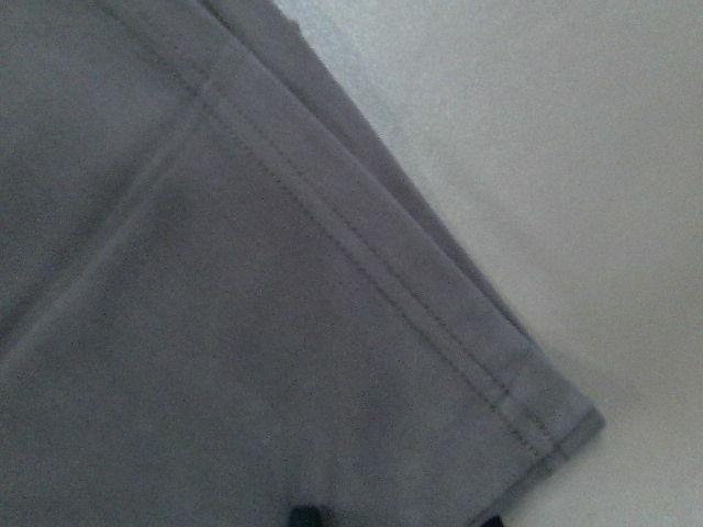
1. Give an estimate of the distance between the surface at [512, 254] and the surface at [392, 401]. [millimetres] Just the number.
55
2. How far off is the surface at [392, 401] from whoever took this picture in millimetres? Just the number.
140
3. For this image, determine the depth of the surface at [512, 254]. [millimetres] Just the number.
149
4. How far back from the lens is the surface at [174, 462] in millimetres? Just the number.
140
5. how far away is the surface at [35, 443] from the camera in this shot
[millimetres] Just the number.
141
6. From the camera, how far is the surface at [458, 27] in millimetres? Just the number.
152
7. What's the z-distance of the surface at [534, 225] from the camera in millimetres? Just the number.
149
